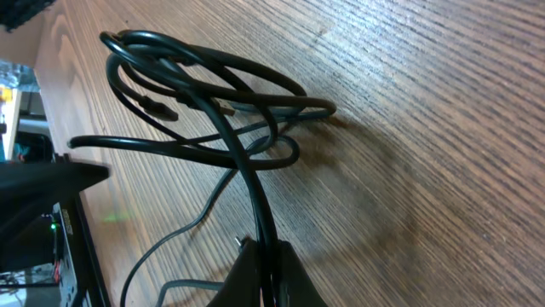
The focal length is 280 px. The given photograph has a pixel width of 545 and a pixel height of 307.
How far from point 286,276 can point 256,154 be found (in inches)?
4.20

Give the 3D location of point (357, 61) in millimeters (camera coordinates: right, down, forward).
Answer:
(41, -43, 130)

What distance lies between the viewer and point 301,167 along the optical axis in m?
0.148

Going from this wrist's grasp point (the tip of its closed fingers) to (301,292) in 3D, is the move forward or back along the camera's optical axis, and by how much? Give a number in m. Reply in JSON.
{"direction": "back", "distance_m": 0.035}

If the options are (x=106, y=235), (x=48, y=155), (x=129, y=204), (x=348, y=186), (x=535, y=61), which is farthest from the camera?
(x=48, y=155)

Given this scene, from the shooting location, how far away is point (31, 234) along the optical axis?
13.44 inches

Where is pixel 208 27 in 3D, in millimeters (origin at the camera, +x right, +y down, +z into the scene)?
(-46, -94, 208)

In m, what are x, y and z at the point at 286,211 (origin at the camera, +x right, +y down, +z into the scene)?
(0.009, 0.033, 0.154)

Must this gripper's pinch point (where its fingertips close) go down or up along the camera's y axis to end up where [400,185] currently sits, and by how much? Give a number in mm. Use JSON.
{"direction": "up", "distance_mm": 21}

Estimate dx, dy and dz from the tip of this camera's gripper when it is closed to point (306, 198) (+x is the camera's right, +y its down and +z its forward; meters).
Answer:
(0.020, -0.011, 0.051)

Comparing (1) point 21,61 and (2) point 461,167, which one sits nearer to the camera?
(2) point 461,167

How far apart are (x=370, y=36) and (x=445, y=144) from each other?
58 millimetres

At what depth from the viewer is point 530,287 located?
0.089 meters

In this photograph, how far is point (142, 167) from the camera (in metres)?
0.273

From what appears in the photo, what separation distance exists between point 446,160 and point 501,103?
0.085 ft

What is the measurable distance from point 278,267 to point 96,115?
38.4 cm

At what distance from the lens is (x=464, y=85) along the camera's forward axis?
0.333ft

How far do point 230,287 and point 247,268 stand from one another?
0.010 m

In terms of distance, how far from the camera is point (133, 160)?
0.287m

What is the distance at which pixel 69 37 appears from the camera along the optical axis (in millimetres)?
474

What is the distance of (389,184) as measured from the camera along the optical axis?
118 mm

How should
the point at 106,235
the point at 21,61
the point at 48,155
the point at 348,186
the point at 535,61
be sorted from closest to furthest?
the point at 535,61, the point at 348,186, the point at 106,235, the point at 21,61, the point at 48,155

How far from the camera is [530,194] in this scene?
8.9 cm

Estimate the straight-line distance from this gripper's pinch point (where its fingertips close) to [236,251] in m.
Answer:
0.092

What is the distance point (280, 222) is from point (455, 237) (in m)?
0.084

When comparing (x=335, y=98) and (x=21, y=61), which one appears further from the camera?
(x=21, y=61)

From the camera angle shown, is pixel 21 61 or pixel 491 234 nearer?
pixel 491 234
